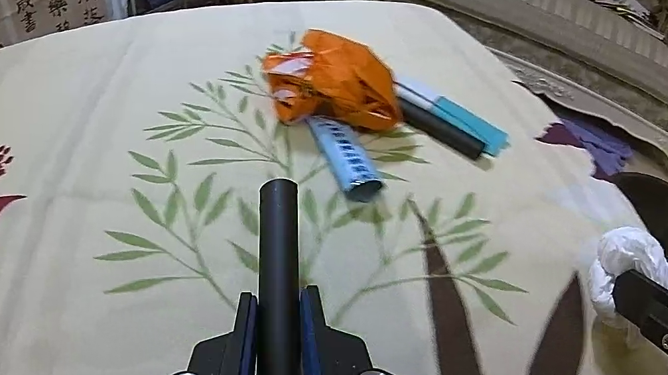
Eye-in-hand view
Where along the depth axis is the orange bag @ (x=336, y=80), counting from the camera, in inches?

Approx. 8.1 inches

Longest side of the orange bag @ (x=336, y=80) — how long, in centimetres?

Approx. 7.1 centimetres

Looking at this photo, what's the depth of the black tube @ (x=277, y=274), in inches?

Approx. 5.1 inches

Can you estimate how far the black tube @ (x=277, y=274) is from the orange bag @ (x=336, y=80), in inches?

Approx. 4.7 inches

